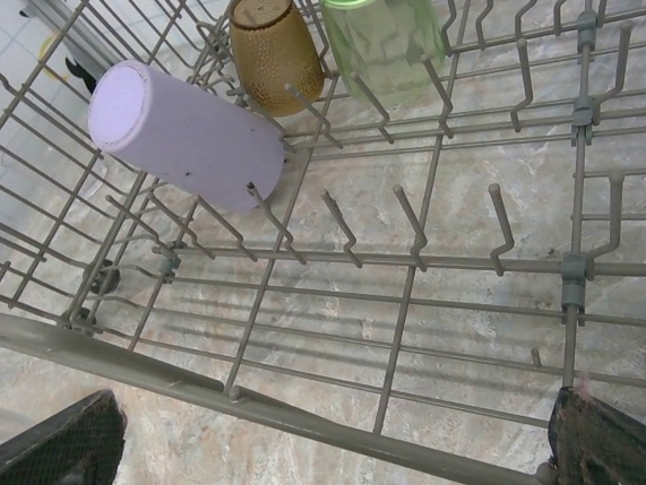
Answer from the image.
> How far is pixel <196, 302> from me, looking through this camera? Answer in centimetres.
Close to 38.9 cm.
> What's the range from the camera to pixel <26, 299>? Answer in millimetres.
Around 518 mm.
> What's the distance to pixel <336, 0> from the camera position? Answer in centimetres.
28.4 cm.
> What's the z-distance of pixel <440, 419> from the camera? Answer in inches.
The camera is 10.0 in from pixel <440, 419>.
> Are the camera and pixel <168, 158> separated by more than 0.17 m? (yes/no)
Yes
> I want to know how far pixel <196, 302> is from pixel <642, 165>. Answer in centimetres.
That's roughly 34.7 cm.
